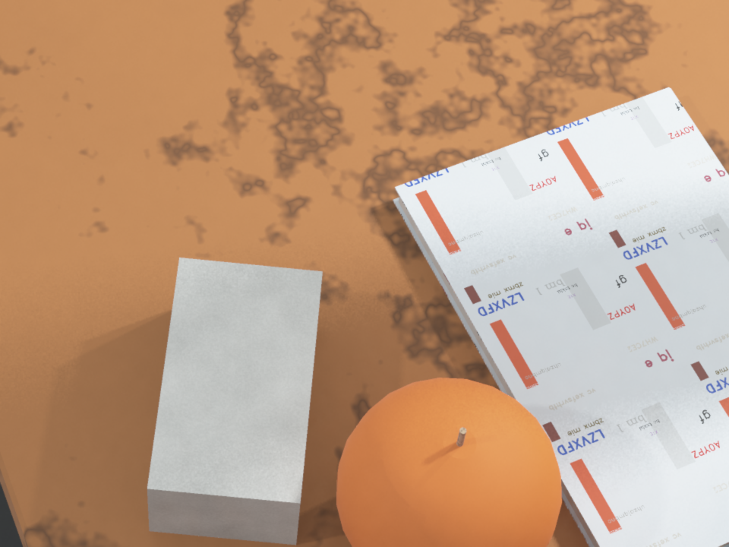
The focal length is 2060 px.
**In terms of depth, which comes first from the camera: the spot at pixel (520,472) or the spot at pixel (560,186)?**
The spot at pixel (520,472)

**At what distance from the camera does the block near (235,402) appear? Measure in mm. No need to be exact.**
Approx. 778 mm

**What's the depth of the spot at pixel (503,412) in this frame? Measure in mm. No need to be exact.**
Approx. 745 mm

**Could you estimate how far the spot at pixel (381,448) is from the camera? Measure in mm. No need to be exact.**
Approx. 737 mm

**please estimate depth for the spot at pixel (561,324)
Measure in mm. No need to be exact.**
Approx. 837 mm

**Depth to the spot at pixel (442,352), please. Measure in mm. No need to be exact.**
Approx. 839 mm

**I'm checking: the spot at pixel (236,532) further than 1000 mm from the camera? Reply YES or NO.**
NO

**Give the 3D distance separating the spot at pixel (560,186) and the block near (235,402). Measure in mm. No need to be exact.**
Approx. 183 mm

